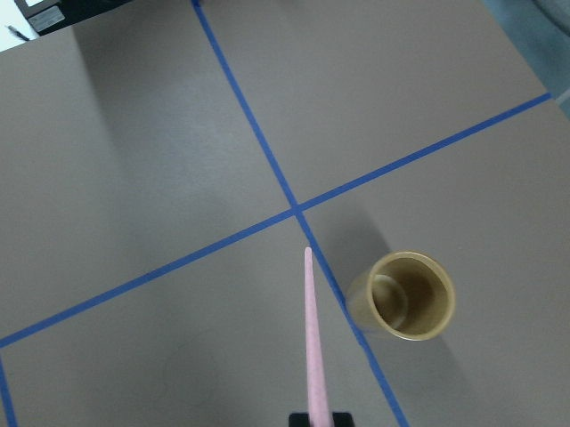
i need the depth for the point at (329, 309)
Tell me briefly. About 493 millimetres.
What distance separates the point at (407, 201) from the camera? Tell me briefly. It's about 529 millimetres away.
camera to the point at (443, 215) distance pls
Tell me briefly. Somewhere near 524 millimetres.
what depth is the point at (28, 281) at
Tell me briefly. It's 501 millimetres away.
